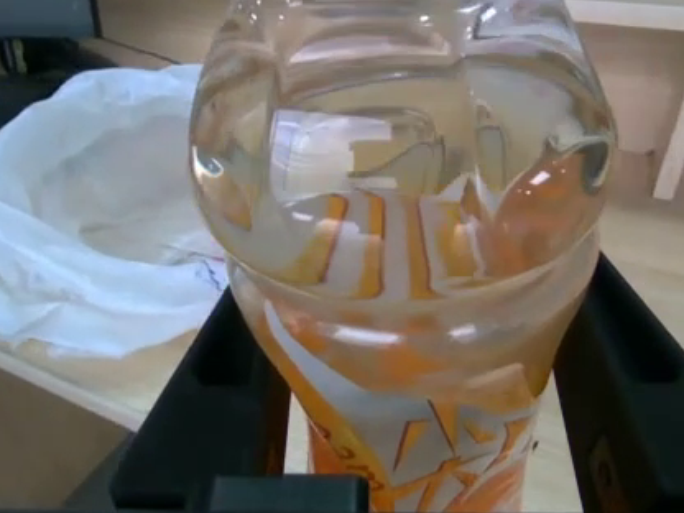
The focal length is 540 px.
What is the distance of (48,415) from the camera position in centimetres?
122.6

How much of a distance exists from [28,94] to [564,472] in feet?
2.84

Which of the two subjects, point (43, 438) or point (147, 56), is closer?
point (147, 56)

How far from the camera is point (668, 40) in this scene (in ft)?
1.72

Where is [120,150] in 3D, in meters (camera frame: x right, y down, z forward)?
(-0.223, -0.107, 0.554)

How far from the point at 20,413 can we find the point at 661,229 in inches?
48.77

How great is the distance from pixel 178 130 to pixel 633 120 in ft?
1.67

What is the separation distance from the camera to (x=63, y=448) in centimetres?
130.1

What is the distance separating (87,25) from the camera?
717 millimetres

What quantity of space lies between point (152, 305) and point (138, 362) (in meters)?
0.04

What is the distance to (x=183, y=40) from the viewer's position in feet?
2.75

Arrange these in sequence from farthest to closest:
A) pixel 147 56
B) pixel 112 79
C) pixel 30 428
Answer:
pixel 30 428, pixel 147 56, pixel 112 79

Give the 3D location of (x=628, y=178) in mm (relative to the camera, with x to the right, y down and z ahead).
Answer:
(307, -83, 552)

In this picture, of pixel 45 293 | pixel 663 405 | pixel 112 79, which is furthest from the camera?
pixel 112 79

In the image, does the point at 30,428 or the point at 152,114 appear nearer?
the point at 152,114

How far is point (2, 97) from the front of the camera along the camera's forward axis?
0.81 metres

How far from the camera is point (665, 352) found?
8.0 cm

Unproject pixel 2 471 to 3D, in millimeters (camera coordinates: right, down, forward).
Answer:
(-710, 450, 1179)

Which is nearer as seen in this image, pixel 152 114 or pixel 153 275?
pixel 153 275

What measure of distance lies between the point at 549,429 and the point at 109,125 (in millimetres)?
474

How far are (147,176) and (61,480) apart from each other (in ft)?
3.52

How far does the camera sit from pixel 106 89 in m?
0.51

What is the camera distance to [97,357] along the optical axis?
0.39 m
